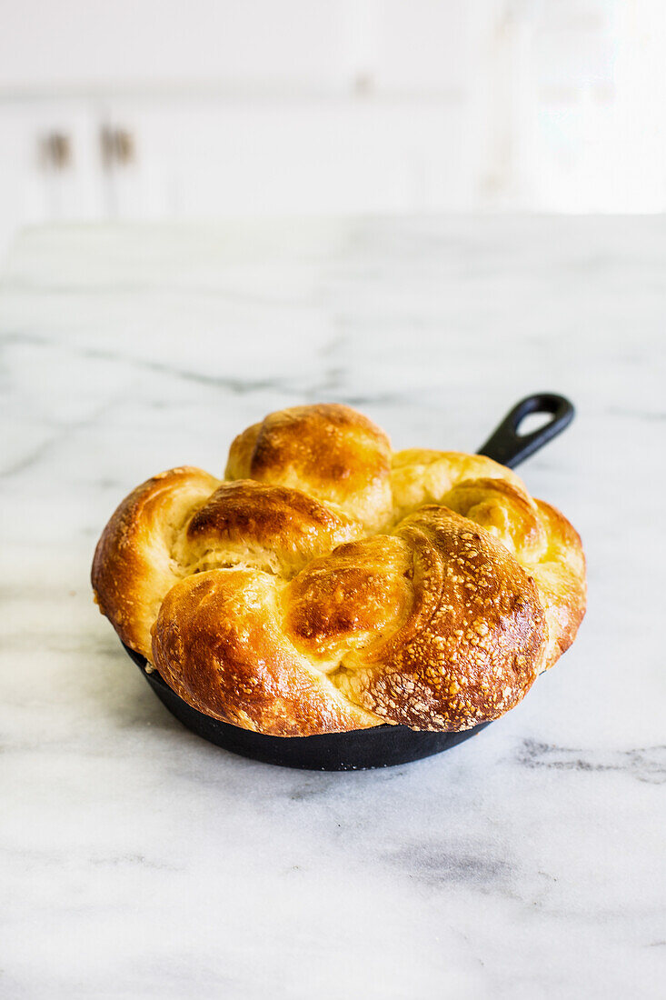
The cast iron skillet or the black skillet handle, farther from camera?
Answer: Given the cast iron skillet and the black skillet handle, the farther one from the lens is the black skillet handle.
Before I pick it up, is the black skillet handle wider than 1 cm? Yes or no?
Answer: Yes.
Could you tell me the width of the cast iron skillet? No need to be exact.
Answer: Width-wise, the cast iron skillet comes in at 18 cm.
